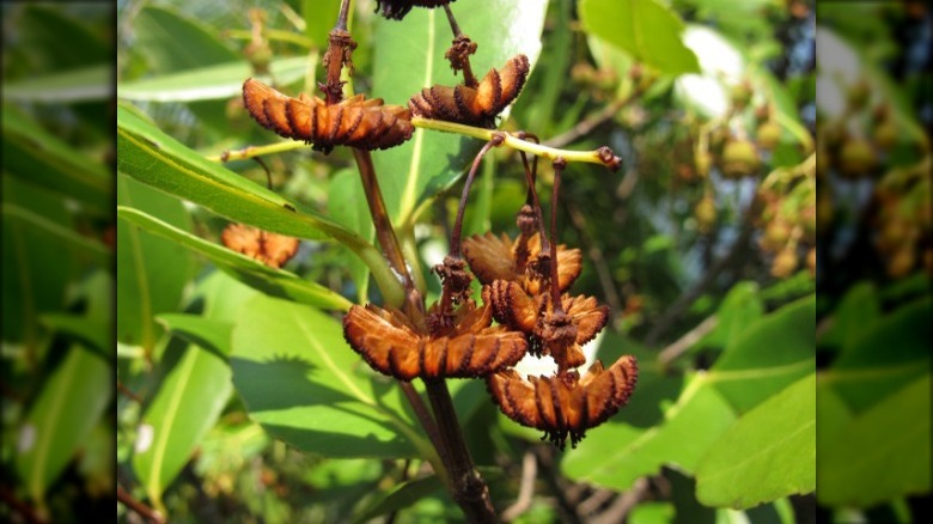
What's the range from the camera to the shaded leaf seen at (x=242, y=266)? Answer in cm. 16.6 centimeters
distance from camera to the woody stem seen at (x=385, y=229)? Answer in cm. 16.0 centimeters
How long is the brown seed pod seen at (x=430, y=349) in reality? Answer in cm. 1.7 centimeters
